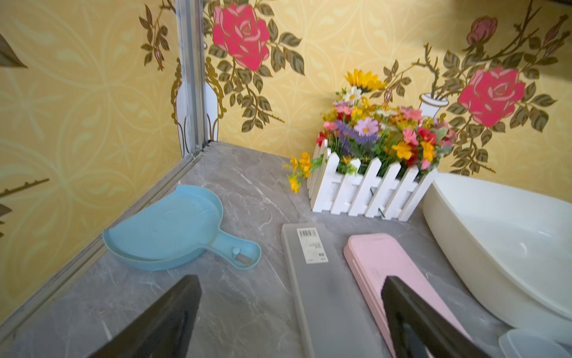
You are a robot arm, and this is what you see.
Query: Robot, how far up or down in your own frame do you need to shift to line up with the frosted grey pencil case at (324, 294), in centimeters? Roughly is fine. Digits only. Count down as positive.
Result: 14
Query: if the hand moves 16 cm straight ahead, does it still fall short of the frosted grey pencil case at (324, 294)
(Y/N)
Result: N
Query: you're the gripper. is the barcode label less than 39 cm from your fingertips? (Y/N)
Result: Y
Query: The pink case at (371, 260) sits on which side of the fingers, left or right?
Result: right
